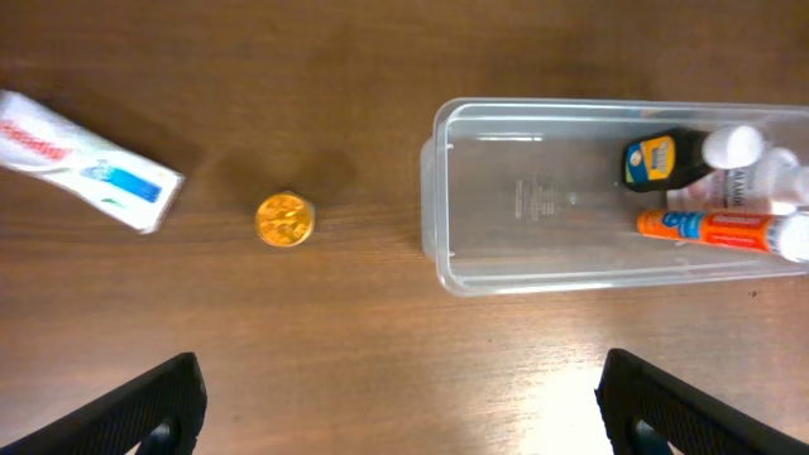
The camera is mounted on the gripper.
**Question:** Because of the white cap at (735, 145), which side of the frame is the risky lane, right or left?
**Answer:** Right

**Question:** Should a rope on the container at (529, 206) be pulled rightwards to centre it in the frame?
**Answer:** No

